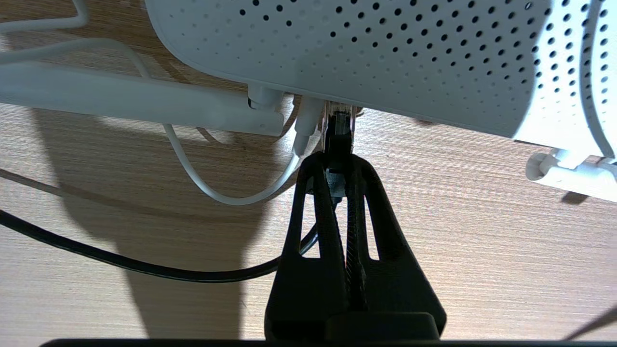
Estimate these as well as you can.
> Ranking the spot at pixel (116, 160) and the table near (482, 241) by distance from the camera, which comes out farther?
the table near (482, 241)
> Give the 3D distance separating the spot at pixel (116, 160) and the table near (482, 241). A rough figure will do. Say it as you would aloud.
twenty-two centimetres
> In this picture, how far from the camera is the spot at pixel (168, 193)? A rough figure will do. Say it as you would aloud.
seventeen centimetres
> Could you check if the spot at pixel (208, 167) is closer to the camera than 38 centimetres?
yes
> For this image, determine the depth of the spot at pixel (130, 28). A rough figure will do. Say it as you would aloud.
twelve centimetres
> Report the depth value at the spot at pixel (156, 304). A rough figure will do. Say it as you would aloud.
twenty-two centimetres
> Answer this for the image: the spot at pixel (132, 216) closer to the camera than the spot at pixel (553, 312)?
yes
